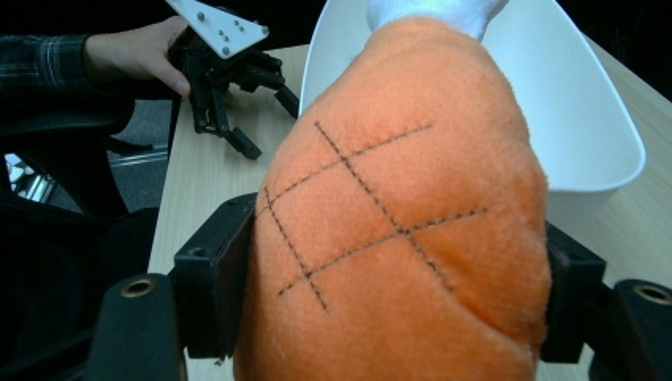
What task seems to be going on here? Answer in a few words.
Gripping a stuffed toy near a container

Estimate depth: the orange plush seen at <397, 207>. Give it in millimeters. A rough figure will do. Don't use digits.
fifty-nine millimetres

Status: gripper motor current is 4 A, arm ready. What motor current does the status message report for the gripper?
4 A

What's the z-distance of the spot at <642, 89> from the camera? Give it in millimeters. A rough figure will do. Don't use digits.
four hundred twenty-nine millimetres

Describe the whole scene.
A black gripper holds an orange plush object with dark crisscross stitching and a white part at its far end. Behind it, a white container sits on a light wood table. At the upper left, a person's hand in a plaid sleeve is next to a black mechanical device with a white plate.

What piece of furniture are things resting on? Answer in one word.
Table

